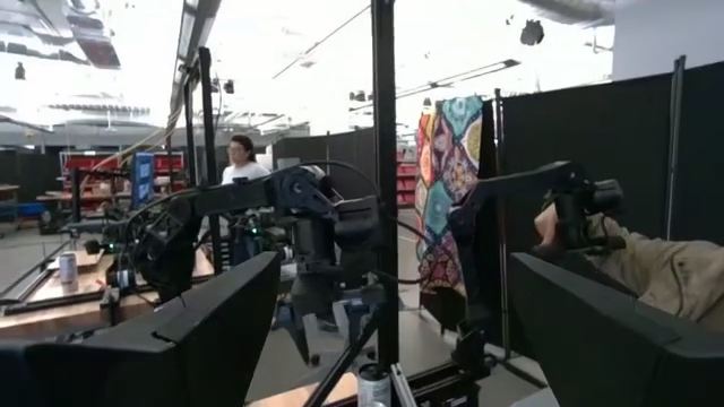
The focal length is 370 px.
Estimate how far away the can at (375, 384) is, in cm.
64.8
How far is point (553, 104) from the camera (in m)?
2.071
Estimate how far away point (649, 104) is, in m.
1.697
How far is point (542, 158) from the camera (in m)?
2.145
